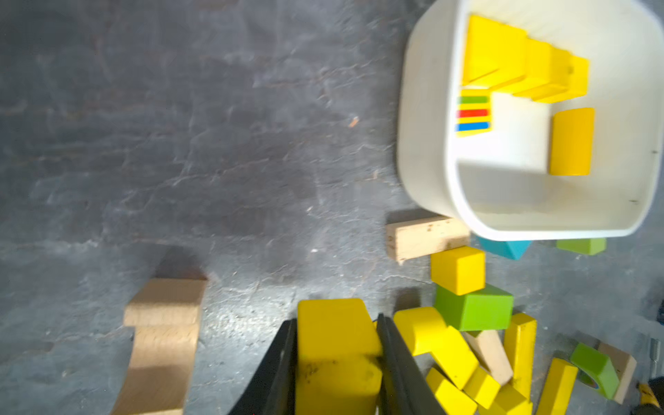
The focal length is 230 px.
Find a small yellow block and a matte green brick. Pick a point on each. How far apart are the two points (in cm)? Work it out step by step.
Small yellow block: pixel (457, 265), depth ≈ 17.6 cm
Matte green brick: pixel (478, 310), depth ≈ 18.7 cm
Difference across the image ≈ 4.3 cm
Depth difference = 18.7 − 17.6 = 1.1 cm
Distance = √(difference across the image² + depth difference²) = √(4.3² + 1.1²) = 4.4 cm
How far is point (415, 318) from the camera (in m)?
0.177
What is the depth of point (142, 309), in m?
0.104
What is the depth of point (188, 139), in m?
0.129
